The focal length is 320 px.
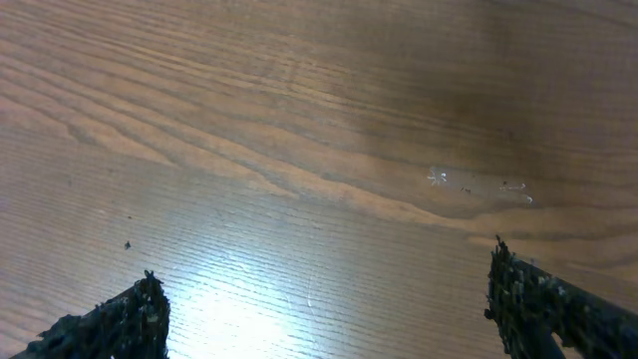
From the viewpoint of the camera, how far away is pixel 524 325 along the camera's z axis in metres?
0.070

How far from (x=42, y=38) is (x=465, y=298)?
41.9 centimetres

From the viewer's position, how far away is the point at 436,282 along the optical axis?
0.254 m

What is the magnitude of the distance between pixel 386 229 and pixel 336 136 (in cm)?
8.5

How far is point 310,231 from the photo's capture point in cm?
26.2

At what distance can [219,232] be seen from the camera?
266 millimetres

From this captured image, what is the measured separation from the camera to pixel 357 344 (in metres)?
0.257

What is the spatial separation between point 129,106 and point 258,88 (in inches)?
4.45

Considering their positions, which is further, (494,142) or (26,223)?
(26,223)

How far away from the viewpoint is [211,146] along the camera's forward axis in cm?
26.9

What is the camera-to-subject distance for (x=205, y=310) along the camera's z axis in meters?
0.265

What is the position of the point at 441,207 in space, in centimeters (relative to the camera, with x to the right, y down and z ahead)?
(9.9, 2.4, 25.6)

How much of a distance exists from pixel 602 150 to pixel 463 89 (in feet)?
0.385

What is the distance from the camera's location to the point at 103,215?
0.895ft

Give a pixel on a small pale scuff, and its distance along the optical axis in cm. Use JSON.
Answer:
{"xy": [520, 186], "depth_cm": 25.3}

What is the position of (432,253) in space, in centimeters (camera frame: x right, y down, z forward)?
(9.2, 6.0, 25.5)
